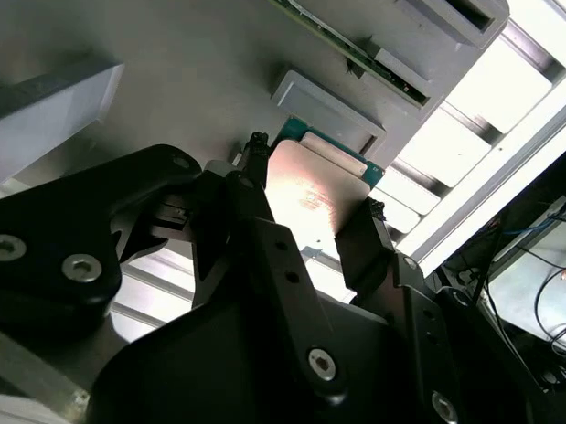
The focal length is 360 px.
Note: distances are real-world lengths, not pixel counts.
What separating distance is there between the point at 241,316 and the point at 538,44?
194 mm

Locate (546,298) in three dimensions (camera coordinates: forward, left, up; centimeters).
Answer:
(123.7, -90.8, -29.8)

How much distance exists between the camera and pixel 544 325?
1317 mm

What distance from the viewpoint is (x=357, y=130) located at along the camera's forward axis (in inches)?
7.01

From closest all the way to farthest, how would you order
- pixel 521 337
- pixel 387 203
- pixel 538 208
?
pixel 387 203 → pixel 538 208 → pixel 521 337

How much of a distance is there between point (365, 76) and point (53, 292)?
137 mm

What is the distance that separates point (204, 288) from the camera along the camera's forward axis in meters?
0.10

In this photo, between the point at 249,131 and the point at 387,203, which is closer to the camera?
the point at 249,131

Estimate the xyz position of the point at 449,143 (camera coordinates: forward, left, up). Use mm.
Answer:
(200, -92, 38)

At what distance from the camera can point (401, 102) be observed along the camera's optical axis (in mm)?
170

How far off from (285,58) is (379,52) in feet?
0.15

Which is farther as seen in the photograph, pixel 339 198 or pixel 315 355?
pixel 339 198

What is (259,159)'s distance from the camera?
0.13 meters

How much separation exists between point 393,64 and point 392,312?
10.4cm

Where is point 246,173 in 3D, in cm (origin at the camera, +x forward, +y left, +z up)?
(11.6, 1.2, 1.2)

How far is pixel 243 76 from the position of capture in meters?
0.17

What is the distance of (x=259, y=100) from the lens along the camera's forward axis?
0.18 metres

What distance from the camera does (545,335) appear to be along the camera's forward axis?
1.35 meters

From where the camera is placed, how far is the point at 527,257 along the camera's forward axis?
113.0 centimetres

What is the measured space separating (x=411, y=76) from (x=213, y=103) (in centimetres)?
9.4

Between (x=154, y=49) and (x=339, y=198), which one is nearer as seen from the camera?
(x=339, y=198)

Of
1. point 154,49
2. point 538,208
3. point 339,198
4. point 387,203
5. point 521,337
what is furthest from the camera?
point 521,337

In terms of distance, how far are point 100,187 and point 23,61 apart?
0.14 metres
